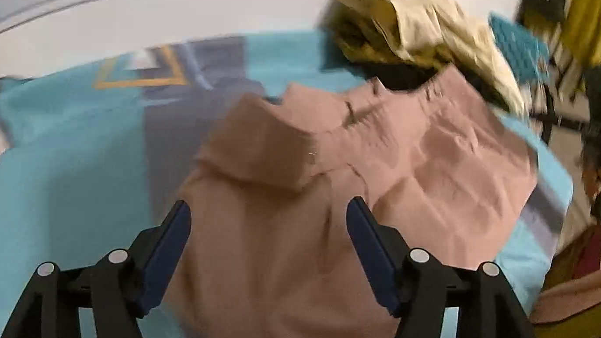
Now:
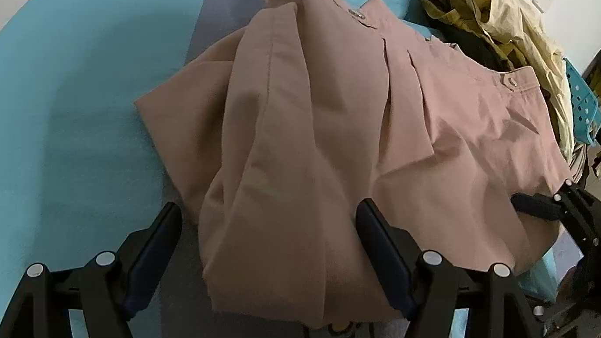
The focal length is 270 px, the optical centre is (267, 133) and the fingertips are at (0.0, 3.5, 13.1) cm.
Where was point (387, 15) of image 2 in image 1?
[308, 94]
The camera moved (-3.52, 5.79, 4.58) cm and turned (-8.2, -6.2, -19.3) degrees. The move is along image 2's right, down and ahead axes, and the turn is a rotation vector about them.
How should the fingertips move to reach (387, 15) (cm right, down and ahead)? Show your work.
In image 1: (308, 94)
Lens distortion: too large to triangulate
Estimated depth: about 22.0 cm
Right of the camera: about 11.4 cm
Down from the camera: about -11.2 cm
From the fingertips = (right, down, depth) - fingertips = (11.4, -11.2, 22.0) - (0.0, 3.5, 13.1) = (11.4, -14.7, 8.9) cm
Between the fingers? no
